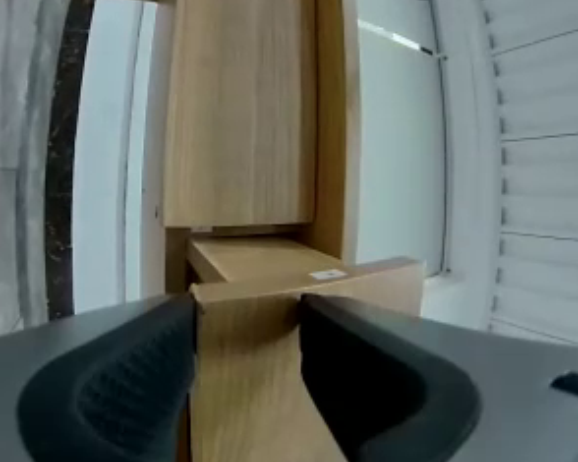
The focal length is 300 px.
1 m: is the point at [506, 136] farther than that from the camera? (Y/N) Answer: Y.
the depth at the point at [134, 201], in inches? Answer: Depth: 41 in.
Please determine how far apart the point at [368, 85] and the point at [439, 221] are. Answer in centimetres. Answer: Roughly 128 cm.
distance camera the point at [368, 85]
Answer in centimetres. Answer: 183 cm from the camera.
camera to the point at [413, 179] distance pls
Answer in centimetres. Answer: Around 217 cm.
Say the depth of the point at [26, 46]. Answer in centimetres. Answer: 50 cm, roughly.
